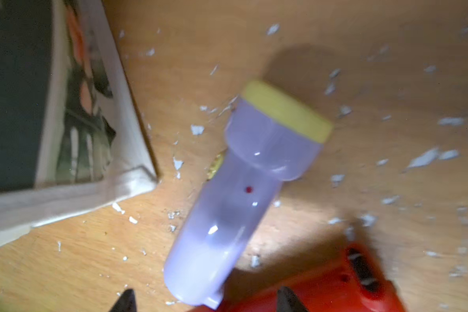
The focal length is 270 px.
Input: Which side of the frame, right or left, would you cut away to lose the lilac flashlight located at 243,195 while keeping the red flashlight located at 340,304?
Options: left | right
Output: left
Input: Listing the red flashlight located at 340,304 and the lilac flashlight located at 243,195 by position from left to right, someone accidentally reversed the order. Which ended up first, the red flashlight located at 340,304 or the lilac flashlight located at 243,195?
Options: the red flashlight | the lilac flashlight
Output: the red flashlight
